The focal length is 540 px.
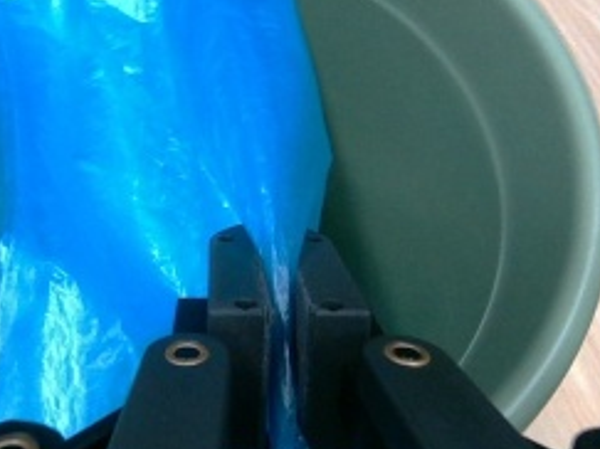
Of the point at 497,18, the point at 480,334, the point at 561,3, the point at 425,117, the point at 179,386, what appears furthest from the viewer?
the point at 561,3

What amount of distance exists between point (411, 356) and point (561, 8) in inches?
19.37

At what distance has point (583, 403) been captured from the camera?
32.9 cm

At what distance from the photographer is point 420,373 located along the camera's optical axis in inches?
2.75

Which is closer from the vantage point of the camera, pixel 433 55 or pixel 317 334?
pixel 317 334

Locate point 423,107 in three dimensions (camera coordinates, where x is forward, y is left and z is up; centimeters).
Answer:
(19.8, -4.2, 4.1)

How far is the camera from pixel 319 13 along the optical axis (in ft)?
0.68

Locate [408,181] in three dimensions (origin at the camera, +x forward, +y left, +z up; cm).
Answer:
(20.2, -3.8, 1.5)

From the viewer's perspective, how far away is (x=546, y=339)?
126mm

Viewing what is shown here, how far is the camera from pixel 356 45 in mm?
206

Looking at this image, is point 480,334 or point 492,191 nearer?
point 480,334

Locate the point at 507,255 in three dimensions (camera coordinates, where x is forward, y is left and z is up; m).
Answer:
(0.160, -0.056, -0.009)

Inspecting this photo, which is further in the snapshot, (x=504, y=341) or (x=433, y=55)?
(x=433, y=55)

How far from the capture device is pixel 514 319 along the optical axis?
5.57 inches

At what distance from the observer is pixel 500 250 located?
16.3 centimetres

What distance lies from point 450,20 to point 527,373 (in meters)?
0.11

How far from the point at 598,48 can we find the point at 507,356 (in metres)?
0.42

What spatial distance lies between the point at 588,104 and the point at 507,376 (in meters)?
0.08

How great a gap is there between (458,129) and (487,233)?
38 mm

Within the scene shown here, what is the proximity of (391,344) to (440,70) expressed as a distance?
13.8 cm

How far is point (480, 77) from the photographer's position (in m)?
0.18

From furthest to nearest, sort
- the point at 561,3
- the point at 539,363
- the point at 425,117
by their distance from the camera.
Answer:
the point at 561,3, the point at 425,117, the point at 539,363

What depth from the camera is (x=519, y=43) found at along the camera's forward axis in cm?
16.8
